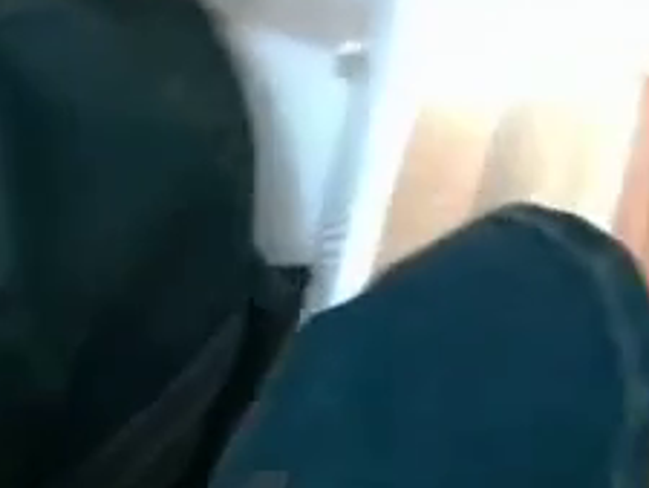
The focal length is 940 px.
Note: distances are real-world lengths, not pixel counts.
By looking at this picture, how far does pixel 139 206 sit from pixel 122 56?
49 mm

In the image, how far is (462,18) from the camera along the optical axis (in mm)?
369

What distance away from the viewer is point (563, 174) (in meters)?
0.359

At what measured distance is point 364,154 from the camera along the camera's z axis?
37.4cm

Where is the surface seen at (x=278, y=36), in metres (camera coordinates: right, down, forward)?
(-0.017, -0.079, 0.373)

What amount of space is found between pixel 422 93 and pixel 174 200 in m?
0.129

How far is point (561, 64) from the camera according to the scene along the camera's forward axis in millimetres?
361

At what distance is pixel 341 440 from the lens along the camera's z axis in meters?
0.165

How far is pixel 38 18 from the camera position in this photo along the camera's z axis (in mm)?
262

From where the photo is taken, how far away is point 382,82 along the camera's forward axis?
37.5 centimetres

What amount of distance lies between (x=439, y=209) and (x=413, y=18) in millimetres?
74

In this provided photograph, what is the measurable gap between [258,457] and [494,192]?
222 millimetres

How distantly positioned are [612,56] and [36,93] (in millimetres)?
215

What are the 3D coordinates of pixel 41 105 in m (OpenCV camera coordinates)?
(-0.071, -0.034, 0.249)

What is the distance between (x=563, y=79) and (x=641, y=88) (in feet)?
0.097

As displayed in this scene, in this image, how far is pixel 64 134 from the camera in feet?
0.829

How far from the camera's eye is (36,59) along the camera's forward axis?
0.835 ft

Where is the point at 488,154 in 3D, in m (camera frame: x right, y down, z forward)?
(0.064, -0.034, 0.365)
